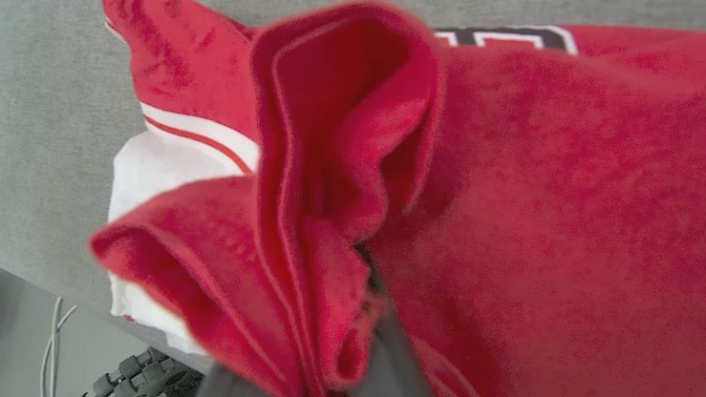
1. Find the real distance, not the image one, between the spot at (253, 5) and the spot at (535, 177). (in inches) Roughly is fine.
That's roughly 6 inches.
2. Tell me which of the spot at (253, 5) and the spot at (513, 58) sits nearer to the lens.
The spot at (513, 58), it seems.
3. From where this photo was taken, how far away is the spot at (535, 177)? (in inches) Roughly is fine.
Depth: 6 inches.
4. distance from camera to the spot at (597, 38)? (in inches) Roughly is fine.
Close to 6 inches.
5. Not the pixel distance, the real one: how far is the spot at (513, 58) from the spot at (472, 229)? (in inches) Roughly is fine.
Straight line: 2 inches.
